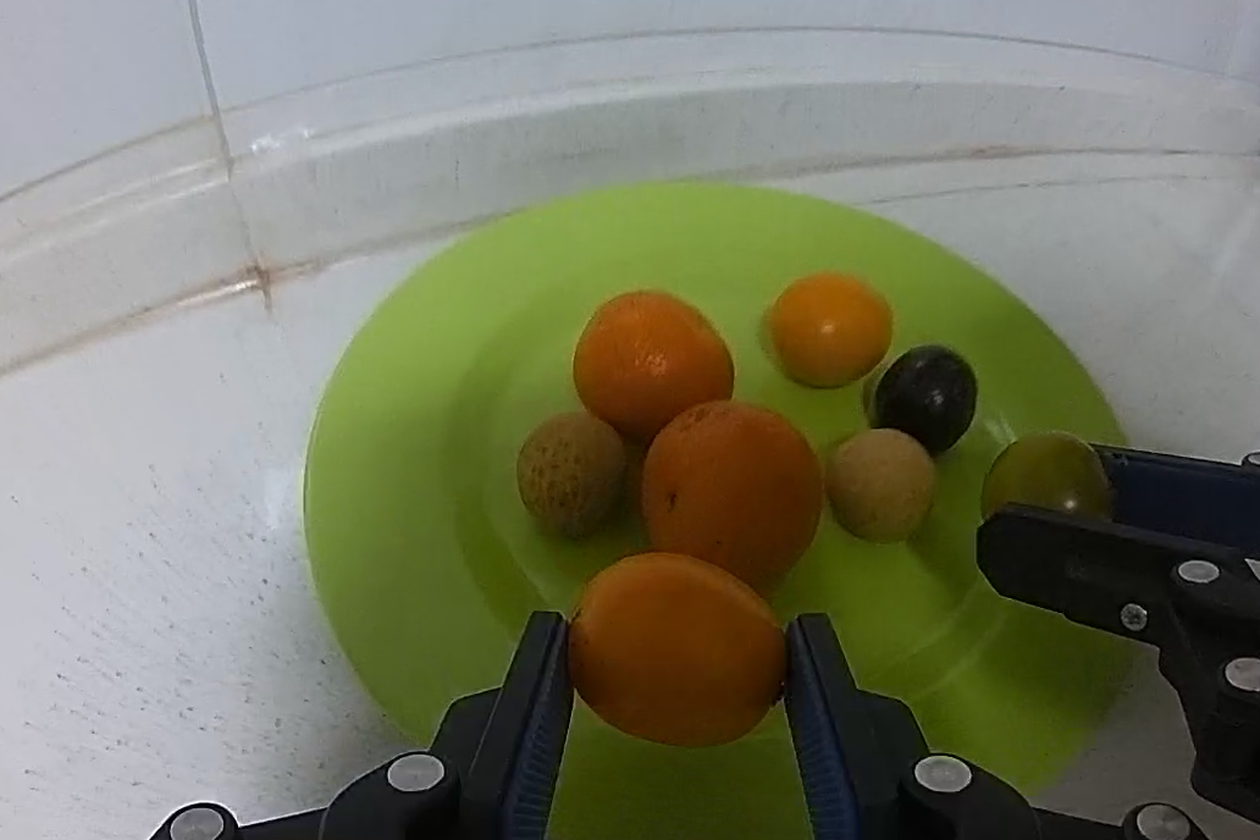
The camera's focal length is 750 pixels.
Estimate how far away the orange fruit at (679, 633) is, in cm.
11.6
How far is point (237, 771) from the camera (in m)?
0.133
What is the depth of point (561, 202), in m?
0.239
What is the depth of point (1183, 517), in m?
0.130
